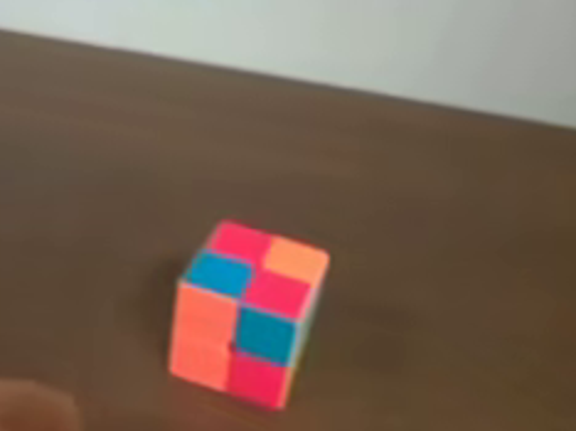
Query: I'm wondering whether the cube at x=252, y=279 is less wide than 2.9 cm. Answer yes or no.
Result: no
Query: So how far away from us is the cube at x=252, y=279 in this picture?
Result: About 0.318 m.
